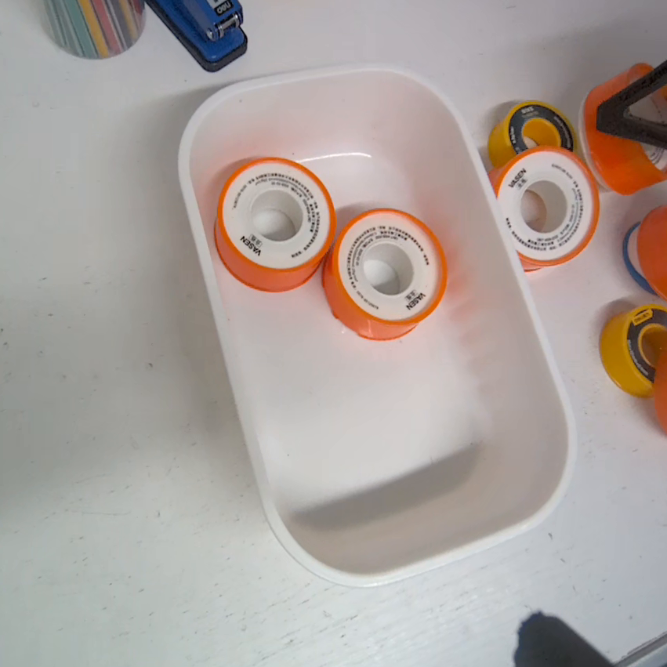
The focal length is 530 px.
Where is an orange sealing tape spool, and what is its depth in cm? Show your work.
Location: (276, 217)
Opposite edges: (253, 287), (295, 162)
Apparent size = √((295 − 253)² + (287 − 162)²) = 132 px
Physical size ≈ 7.4 cm
Distance = focal length × physical size ÷ apparent size = 530 × 7.4 ÷ 132 = 29.7 cm
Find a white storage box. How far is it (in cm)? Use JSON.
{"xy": [412, 439], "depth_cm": 31.6}
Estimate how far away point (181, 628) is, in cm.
27.5
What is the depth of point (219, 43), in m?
0.345
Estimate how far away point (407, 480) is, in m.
0.309
